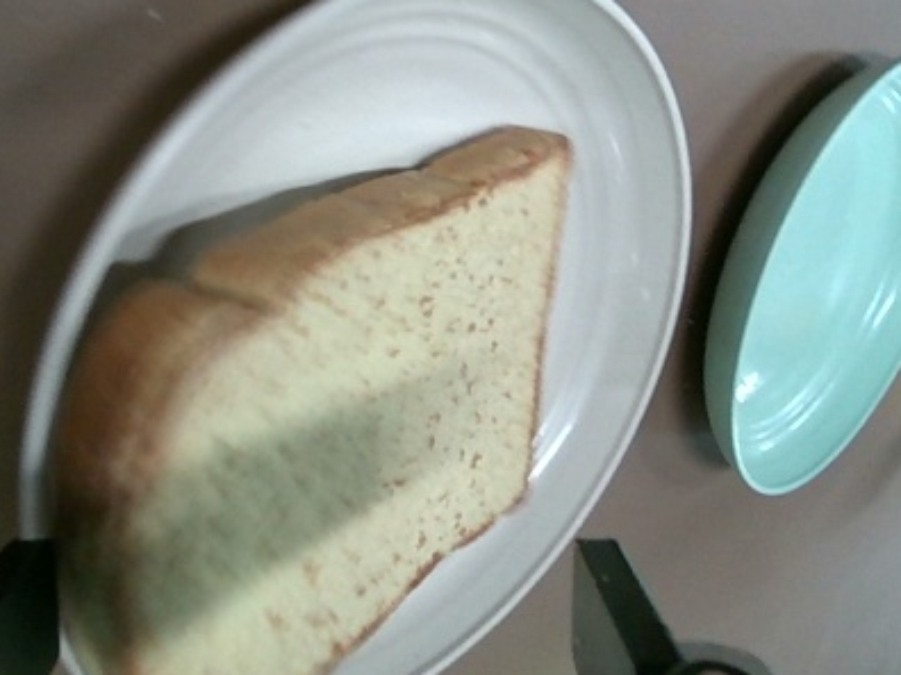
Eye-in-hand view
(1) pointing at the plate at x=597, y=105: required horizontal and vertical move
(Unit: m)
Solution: 0.072 right / 0.088 up
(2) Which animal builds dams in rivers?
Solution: Beavers build dams in rivers.
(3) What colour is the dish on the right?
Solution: Mint green
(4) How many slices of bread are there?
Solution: There is one slice of bread.
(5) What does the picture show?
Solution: A thick slice of bread sits on a pale oval-looking plate, with a mint-green dish beside it and dark gripper parts at the bottom edge.
